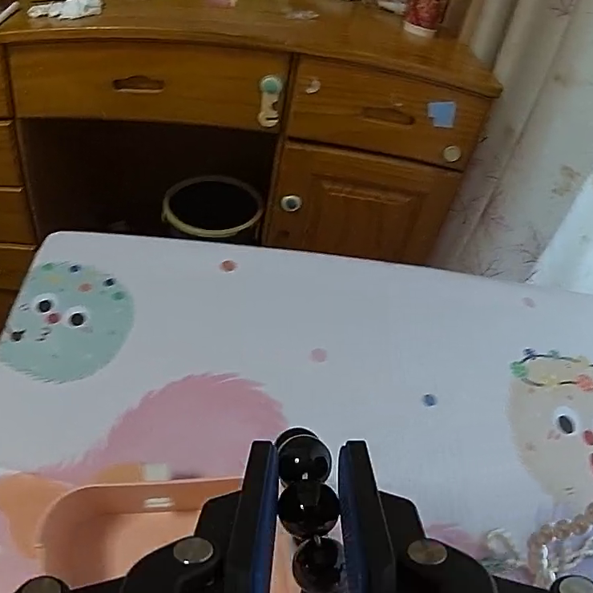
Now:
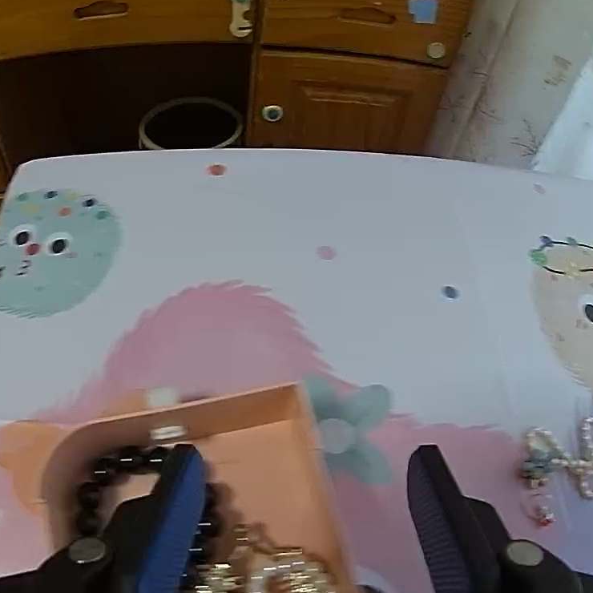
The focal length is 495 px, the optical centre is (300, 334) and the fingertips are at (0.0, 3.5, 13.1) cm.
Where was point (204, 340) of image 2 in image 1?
[199, 425]
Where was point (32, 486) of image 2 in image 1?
[33, 531]
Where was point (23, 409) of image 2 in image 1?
[30, 462]
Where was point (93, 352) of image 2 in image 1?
[98, 422]
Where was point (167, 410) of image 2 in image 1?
[161, 484]
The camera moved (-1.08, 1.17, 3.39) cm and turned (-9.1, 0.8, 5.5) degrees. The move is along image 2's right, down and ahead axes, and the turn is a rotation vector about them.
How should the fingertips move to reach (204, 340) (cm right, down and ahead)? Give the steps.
Match in image 1: (199, 425)
Lens distortion: too large to triangulate
Depth by eye ≈ 29.5 cm
Right of the camera = (x − centre x) × depth / focal length = (204 − 300) × 29.5 / 495 = -5.7 cm
Down from the camera = (y − centre y) × depth / focal length = (340 − 334) × 29.5 / 495 = 0.4 cm
Offset = (right, down, depth) − fingertips = (-5.7, 0.4, 29.5) − (0.0, 3.5, 13.1) = (-5.7, -3.1, 16.4) cm
If I closed now, would that point be between the fingertips? no
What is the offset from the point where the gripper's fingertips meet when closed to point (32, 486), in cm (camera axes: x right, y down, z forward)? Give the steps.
Match in image 1: (33, 531)
Lens distortion: too large to triangulate
Depth by eye ≈ 23.6 cm
Right of the camera ≈ -14.8 cm
Down from the camera ≈ 8.4 cm
Offset = (right, down, depth) − fingertips = (-14.8, 8.4, 23.6) − (0.0, 3.5, 13.1) = (-14.8, 4.9, 10.5) cm
If I closed now, would that point be between the fingertips? no
